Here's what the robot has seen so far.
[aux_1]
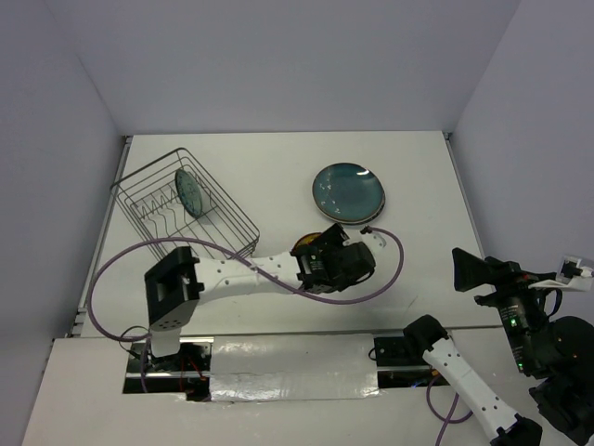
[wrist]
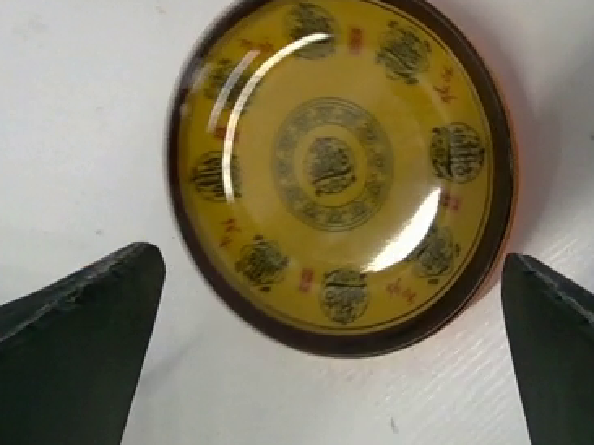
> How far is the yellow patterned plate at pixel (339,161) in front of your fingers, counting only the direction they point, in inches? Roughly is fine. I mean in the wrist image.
4 in
